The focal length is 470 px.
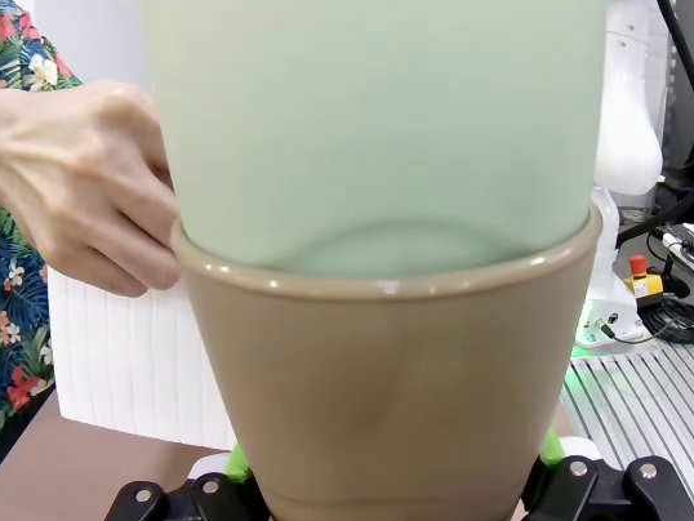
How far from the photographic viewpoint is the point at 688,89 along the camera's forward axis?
2798 millimetres

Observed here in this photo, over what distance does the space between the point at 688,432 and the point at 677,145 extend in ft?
11.512

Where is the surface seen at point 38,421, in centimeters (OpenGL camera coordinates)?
(-36.2, -18.7, -44.2)

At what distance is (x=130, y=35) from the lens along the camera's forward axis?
6.875ft

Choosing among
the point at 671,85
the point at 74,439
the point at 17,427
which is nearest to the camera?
the point at 74,439

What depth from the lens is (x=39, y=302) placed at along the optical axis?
1.872 feet

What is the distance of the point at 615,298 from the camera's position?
76.6cm

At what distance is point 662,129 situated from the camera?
324.0 centimetres

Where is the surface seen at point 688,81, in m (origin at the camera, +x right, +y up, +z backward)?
(2.673, 1.410, -2.786)

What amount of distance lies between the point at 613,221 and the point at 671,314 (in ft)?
1.011

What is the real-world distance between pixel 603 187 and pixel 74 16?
6.753 ft

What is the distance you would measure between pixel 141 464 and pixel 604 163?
727mm

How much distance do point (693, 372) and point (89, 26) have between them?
244.0 cm

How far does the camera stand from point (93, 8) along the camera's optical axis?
171.7cm

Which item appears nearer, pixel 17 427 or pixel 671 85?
pixel 17 427

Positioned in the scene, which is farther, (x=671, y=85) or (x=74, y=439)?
(x=671, y=85)

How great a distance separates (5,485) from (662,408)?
0.903 metres

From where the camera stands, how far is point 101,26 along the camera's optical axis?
5.931ft

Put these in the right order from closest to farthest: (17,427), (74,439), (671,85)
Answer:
(74,439) < (17,427) < (671,85)

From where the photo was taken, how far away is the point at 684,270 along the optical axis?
89.2 cm

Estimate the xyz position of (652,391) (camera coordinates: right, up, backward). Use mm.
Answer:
(514, -219, -650)

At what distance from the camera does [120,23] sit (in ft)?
6.472
